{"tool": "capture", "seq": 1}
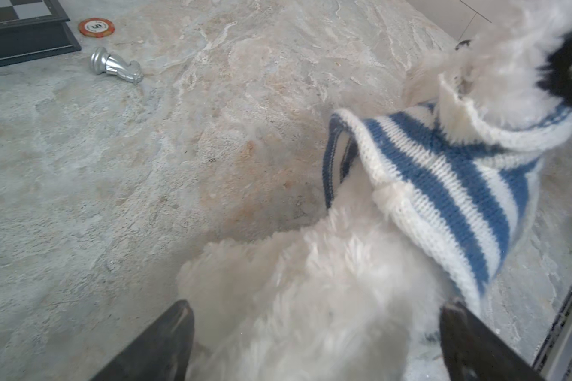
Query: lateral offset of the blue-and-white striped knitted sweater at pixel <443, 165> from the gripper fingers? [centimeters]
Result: Right by 4.9 cm
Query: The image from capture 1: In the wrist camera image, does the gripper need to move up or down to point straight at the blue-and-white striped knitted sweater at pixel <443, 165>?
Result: Up
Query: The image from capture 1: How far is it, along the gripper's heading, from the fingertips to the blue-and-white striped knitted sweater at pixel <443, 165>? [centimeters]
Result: 3.2 cm
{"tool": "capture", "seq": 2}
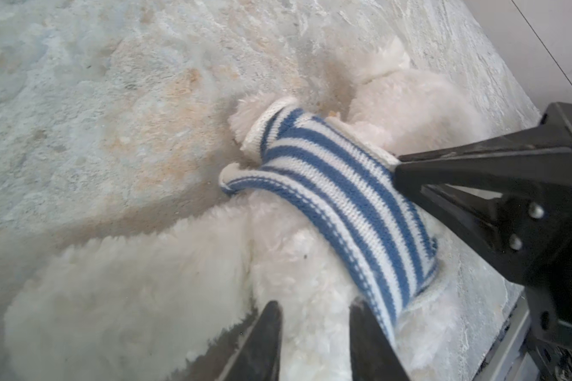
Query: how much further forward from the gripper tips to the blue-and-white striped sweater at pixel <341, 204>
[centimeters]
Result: 6.0 cm
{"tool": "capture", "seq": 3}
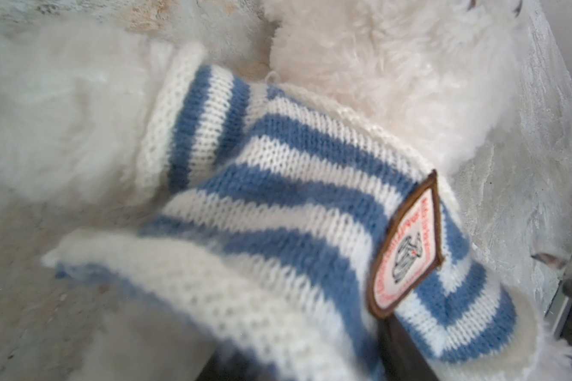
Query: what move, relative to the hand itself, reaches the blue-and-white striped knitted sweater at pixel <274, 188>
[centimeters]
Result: Left by 1.0 cm, up by 4.6 cm, forward by 0.1 cm
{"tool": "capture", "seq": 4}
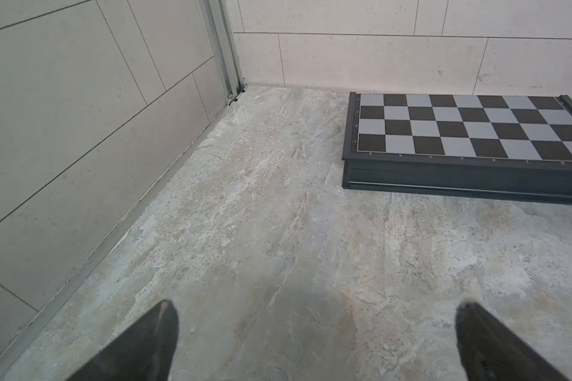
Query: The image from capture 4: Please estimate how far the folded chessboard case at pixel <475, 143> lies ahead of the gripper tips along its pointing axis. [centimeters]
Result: 19.2 cm
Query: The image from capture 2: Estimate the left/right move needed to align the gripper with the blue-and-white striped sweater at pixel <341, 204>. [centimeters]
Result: Right by 1.5 cm
